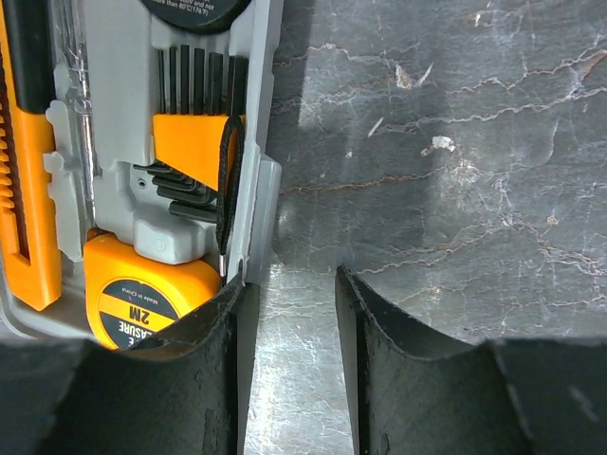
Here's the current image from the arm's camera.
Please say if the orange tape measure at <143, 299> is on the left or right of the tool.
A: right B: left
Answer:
B
